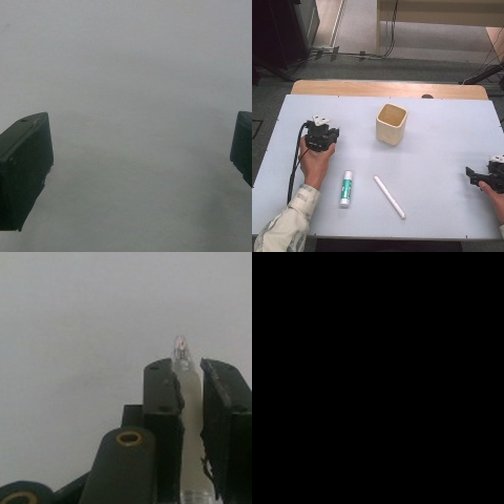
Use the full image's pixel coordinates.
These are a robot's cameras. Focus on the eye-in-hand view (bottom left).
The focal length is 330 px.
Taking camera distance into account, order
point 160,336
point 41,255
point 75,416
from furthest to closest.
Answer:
point 41,255 → point 160,336 → point 75,416

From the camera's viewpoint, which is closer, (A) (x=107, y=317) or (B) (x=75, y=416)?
(B) (x=75, y=416)

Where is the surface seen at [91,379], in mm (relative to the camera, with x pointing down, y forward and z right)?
(1, 158, -16)

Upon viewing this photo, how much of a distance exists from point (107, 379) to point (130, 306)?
0.048 meters

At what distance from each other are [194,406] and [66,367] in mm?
82

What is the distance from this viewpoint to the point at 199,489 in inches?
3.36

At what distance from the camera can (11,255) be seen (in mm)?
203

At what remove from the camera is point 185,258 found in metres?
0.202

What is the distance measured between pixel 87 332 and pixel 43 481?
77 millimetres

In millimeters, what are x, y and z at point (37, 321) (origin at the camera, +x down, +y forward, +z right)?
(-29, 176, -45)

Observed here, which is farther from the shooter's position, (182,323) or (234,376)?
(182,323)

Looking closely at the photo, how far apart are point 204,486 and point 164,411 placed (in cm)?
2.4

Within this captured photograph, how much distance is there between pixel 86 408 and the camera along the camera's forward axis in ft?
0.492

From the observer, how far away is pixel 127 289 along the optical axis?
189mm

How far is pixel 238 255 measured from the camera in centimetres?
20.4

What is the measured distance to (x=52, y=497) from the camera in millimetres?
63

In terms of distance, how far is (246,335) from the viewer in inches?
6.73
